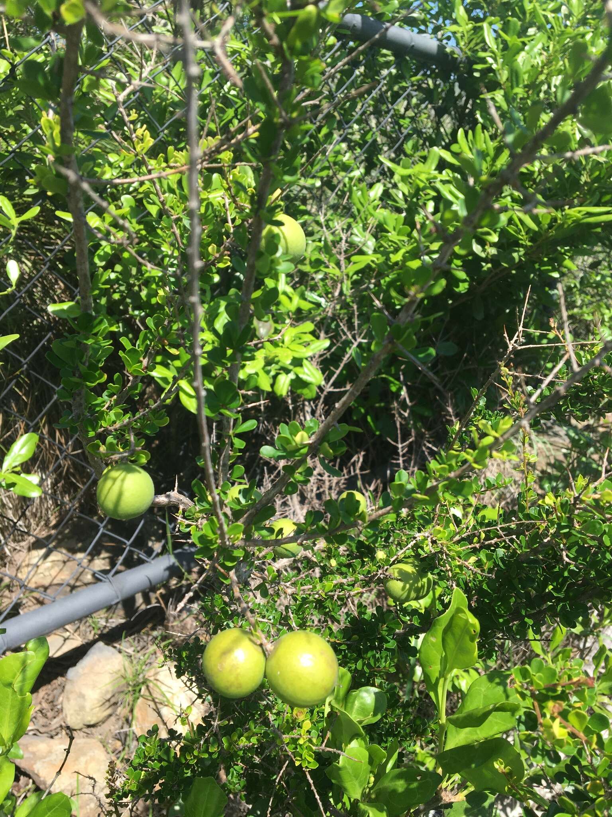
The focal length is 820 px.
1. how far is it the glossy green leaf at [485, 764] to the rock at [93, 686]
~0.71 m.
2. how far is it the yellow-green fruit at [302, 668] to pixel [133, 695]
~0.67 m.
3. how far is it pixel [466, 516] to pixel [379, 25]
~0.84 m.
